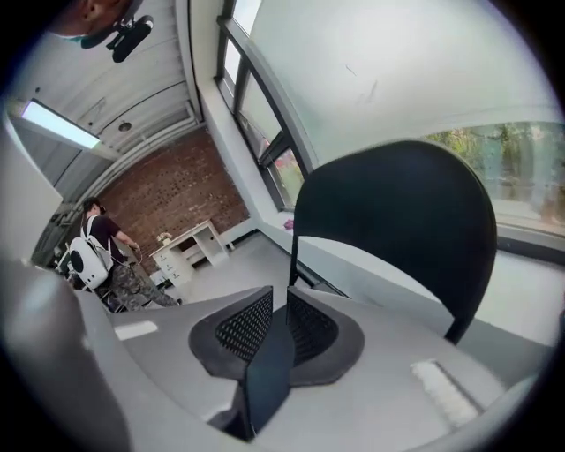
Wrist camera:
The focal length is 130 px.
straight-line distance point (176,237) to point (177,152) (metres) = 1.59
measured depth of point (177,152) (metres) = 1.95
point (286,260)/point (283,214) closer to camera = point (286,260)
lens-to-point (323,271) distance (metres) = 0.77
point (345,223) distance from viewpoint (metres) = 0.25
